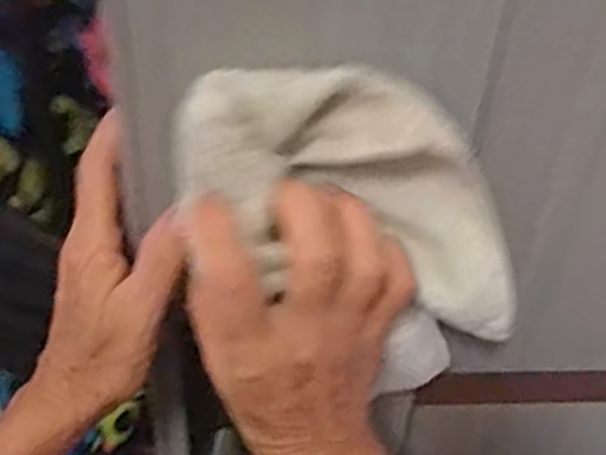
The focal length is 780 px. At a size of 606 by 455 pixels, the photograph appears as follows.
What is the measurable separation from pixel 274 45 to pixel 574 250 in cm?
19.0

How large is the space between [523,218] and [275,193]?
134 mm

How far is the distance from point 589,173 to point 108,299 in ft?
0.74

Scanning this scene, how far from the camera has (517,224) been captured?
0.38 metres

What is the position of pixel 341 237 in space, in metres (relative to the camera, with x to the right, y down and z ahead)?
(0.015, 0.004, 0.310)

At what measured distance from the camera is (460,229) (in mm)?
349

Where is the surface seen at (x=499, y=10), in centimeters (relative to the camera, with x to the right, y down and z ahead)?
(7.7, -8.5, 30.5)

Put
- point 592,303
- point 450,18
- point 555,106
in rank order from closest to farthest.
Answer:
1. point 450,18
2. point 555,106
3. point 592,303

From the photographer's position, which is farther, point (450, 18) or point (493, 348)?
point (493, 348)

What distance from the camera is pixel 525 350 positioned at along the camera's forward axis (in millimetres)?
434

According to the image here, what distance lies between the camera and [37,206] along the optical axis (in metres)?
0.47

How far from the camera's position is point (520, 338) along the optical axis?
429 millimetres

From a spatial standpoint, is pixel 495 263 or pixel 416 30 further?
pixel 495 263

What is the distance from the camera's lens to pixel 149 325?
338mm

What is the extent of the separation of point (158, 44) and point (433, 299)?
0.16 meters

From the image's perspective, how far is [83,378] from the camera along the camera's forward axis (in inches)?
13.39

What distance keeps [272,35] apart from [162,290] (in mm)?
116

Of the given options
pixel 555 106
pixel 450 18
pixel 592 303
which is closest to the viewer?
pixel 450 18

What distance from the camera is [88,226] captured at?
1.159 feet

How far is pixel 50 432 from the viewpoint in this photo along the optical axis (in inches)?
13.35

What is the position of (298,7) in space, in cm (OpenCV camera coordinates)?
(-0.2, -8.5, 30.4)

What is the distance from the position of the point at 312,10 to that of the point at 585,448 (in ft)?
2.78

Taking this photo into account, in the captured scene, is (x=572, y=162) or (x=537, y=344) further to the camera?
(x=537, y=344)
